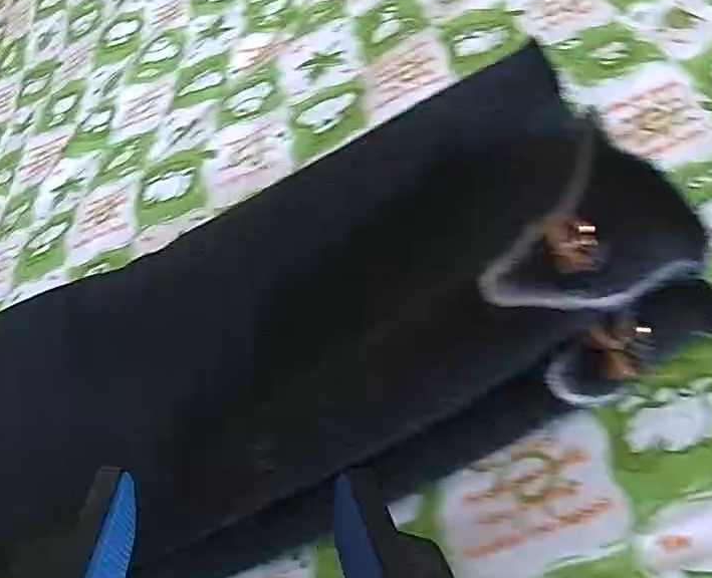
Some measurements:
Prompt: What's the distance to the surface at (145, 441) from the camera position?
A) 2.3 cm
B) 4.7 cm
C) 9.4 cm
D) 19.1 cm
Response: D

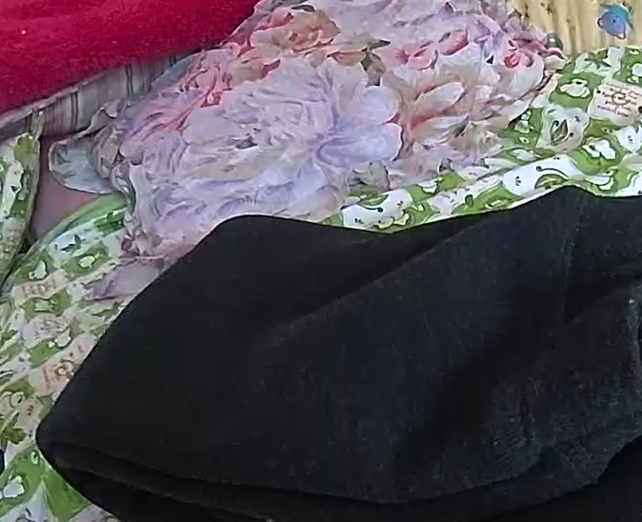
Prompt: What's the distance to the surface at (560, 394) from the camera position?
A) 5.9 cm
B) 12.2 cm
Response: B

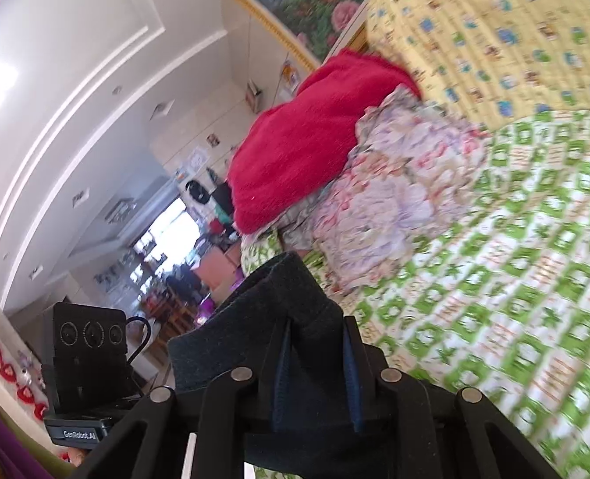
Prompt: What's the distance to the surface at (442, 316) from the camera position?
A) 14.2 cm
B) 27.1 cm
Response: B

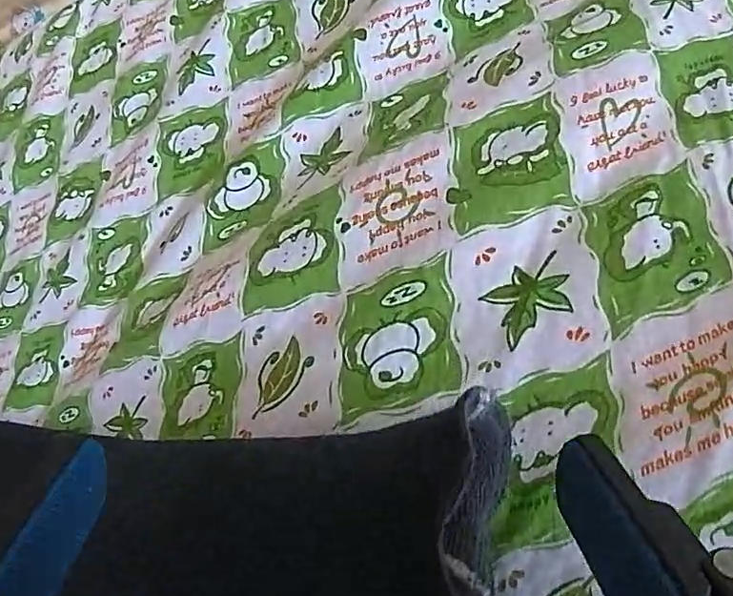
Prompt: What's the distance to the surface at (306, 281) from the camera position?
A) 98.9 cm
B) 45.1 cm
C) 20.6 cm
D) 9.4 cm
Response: C

